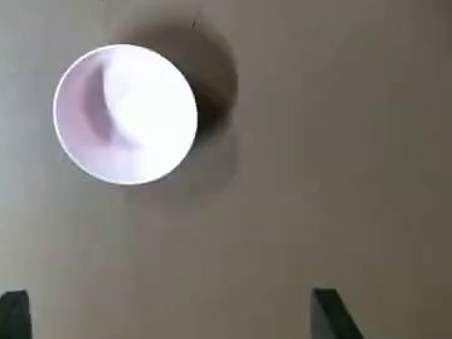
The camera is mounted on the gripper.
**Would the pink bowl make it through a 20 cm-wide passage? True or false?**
true

